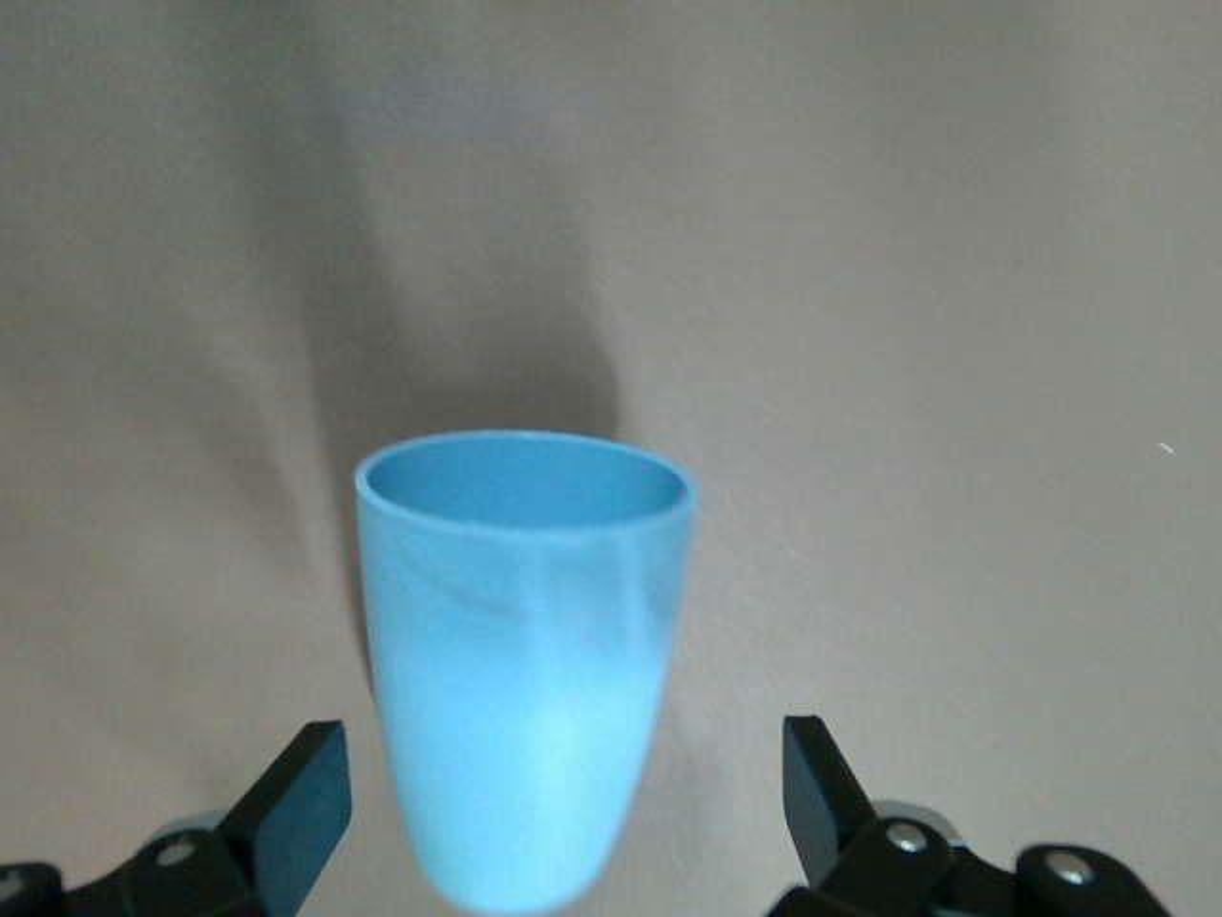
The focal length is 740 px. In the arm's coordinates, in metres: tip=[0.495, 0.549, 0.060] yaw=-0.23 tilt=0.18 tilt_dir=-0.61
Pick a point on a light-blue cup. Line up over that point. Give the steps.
Light-blue cup: pixel (524, 554)
Spot straight below the gripper: (565, 721)
Offset right in the picture ≈ -0.008 m
Offset up in the picture ≈ 0.042 m
Picture right, in the arm's axes = (cos(yaw), sin(yaw)) = (cos(-0.23), sin(-0.23)) = (0.974, -0.228)
Picture up, in the arm's axes = (-sin(yaw), cos(yaw)) = (0.228, 0.974)
Move = offset right × picture right + offset up × picture up = -0.008 × (0.974, -0.228) + 0.042 × (0.228, 0.974) = (0.002, 0.043) m
Goal = tip + move = (0.495, 0.549) + (0.002, 0.043) = (0.497, 0.592) m
Distance to move = √(0.002² + 0.043²) = 0.043 m
Lined up to begin with (within 0.02 m)? 0.043 ≥ 0.02, so no
